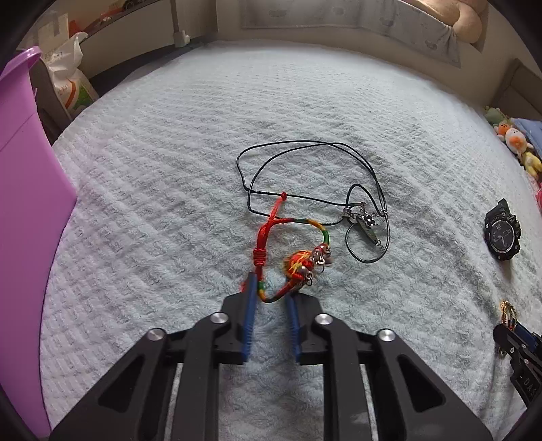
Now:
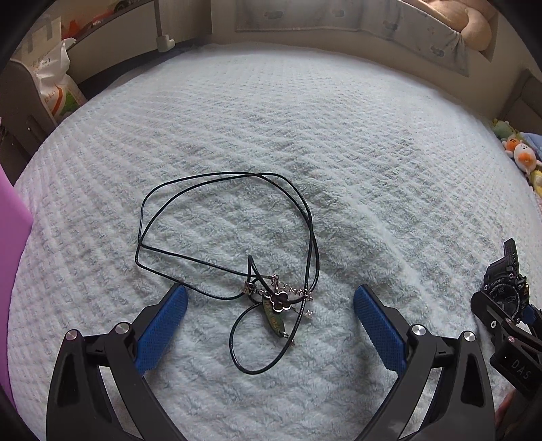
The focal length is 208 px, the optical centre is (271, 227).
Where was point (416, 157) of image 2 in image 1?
[424, 137]
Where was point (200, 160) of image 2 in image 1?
[276, 132]
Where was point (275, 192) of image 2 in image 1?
[344, 154]
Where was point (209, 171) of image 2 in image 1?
[287, 139]
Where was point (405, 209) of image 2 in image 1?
[424, 171]
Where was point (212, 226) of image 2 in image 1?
[305, 176]
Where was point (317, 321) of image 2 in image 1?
[392, 234]
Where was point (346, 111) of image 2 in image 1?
[367, 102]
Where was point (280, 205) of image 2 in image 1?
[350, 162]
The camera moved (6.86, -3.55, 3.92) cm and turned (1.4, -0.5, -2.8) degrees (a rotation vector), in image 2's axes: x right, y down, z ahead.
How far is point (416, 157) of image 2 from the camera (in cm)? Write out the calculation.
In image 1: (424, 137)
Lens distortion: too large to triangulate
Depth by eye ≈ 18.4 cm
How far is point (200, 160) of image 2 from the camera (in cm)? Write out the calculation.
In image 1: (276, 132)
Lens distortion: too large to triangulate
Depth by eye ≈ 15.9 cm
